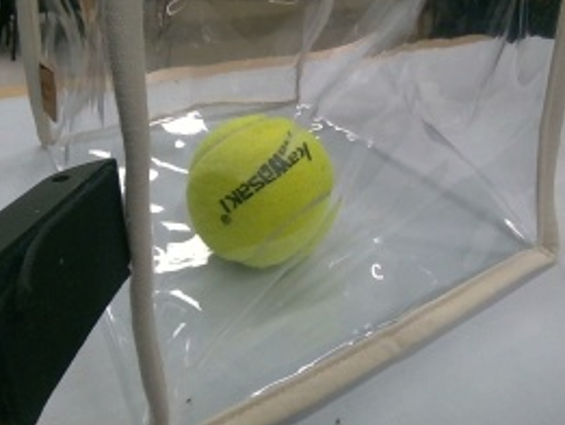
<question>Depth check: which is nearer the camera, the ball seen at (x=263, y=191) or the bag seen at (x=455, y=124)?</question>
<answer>Going with the ball.</answer>
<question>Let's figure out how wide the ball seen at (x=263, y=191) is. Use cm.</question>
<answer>Somewhere near 6.0 centimetres.</answer>
